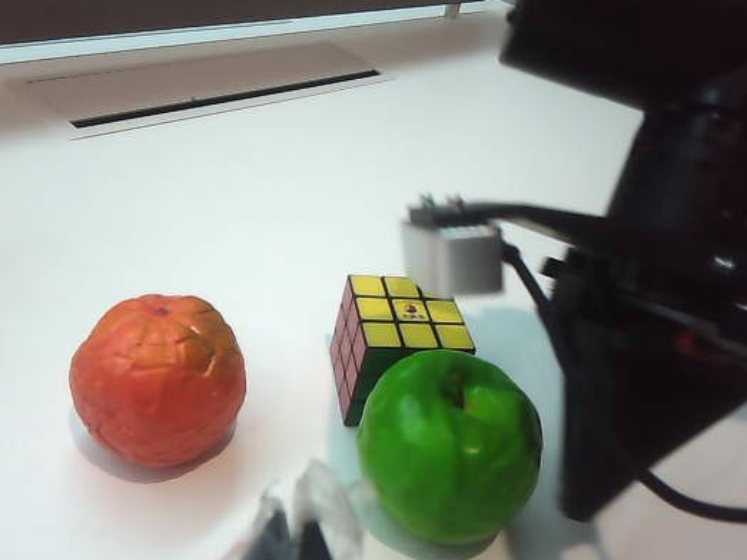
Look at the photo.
In the real world, how wide is the fruit at x=156, y=374? Answer in a sentence.
For the fruit at x=156, y=374, the width is 73 millimetres.
The fruit at x=156, y=374 — depth? Answer in a sentence.
In camera coordinates, the fruit at x=156, y=374 has a depth of 260 millimetres.
How far off is the cube at x=388, y=320 from the fruit at x=156, y=374? Answer in a sentence.
As the crow flies, the fruit at x=156, y=374 to the cube at x=388, y=320 is 117 millimetres.
Give me the depth of the cube. Answer in a sentence.
From the lens, the cube is about 324 millimetres away.
